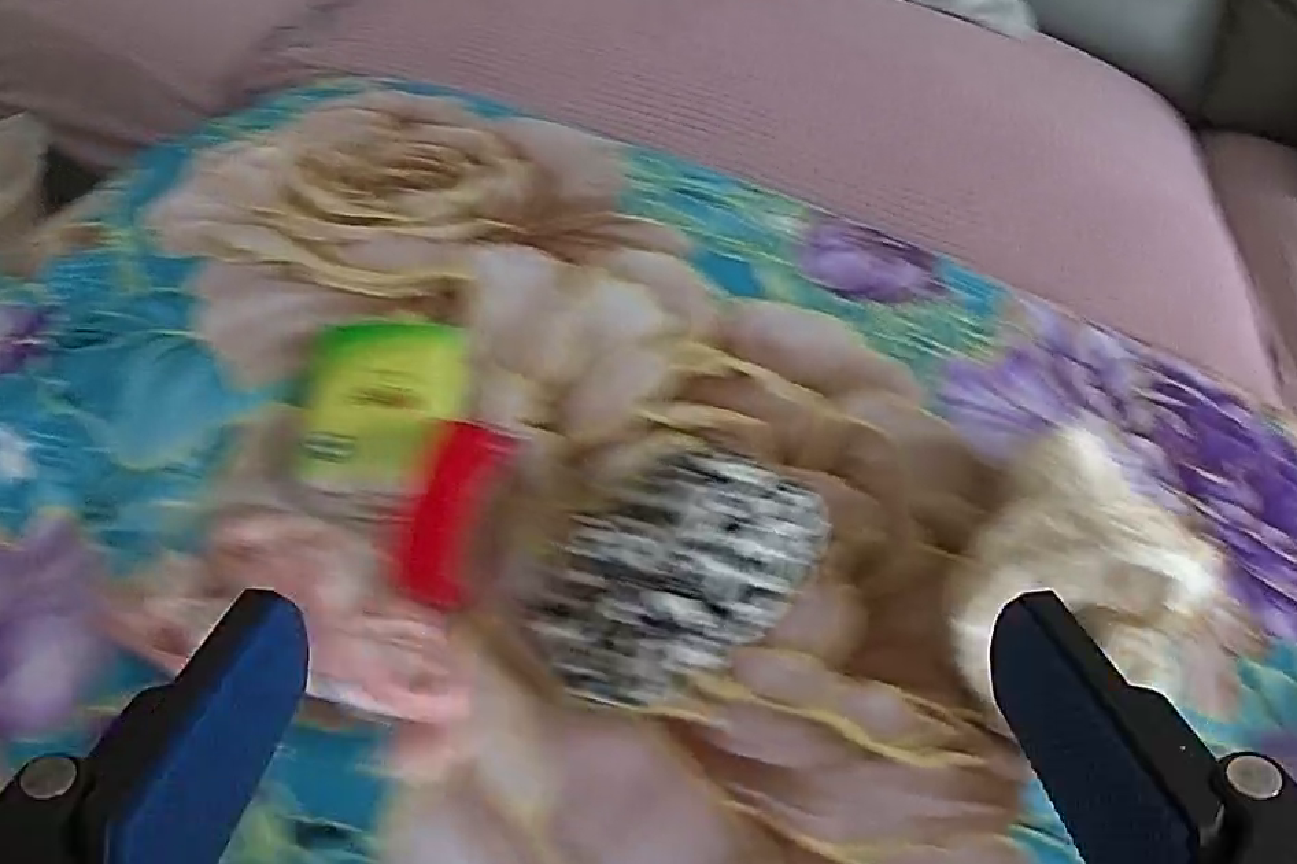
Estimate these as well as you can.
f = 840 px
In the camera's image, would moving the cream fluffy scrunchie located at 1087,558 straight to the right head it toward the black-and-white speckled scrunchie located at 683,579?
No

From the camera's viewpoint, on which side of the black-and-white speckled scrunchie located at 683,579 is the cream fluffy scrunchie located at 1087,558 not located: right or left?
Left

